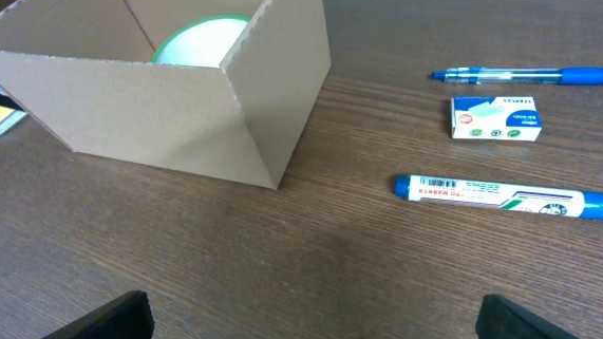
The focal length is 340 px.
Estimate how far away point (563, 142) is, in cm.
22.4
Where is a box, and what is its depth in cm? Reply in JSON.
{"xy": [203, 120], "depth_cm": 19.0}
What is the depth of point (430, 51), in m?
0.294
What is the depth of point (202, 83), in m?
0.163
